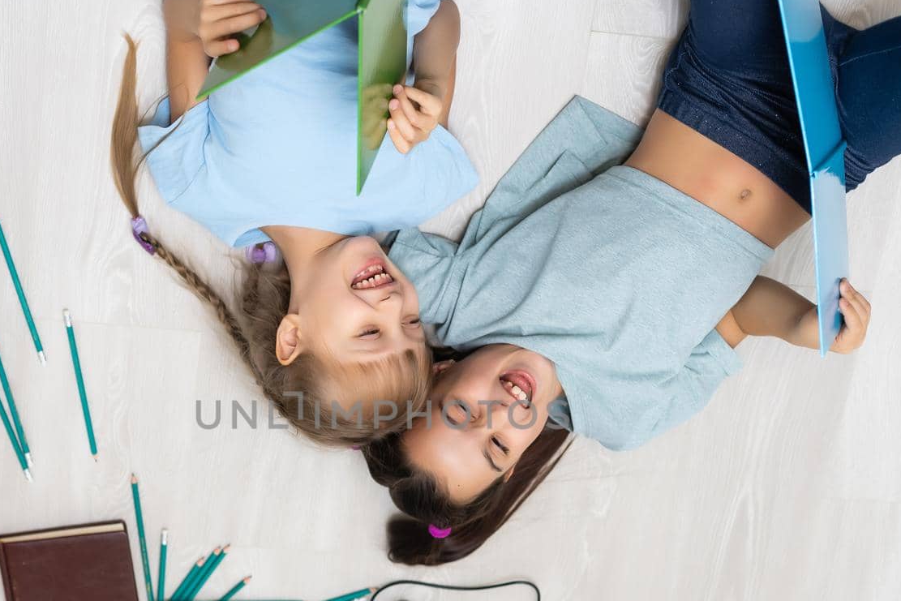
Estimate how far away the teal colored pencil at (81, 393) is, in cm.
110.4
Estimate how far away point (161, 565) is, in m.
1.135
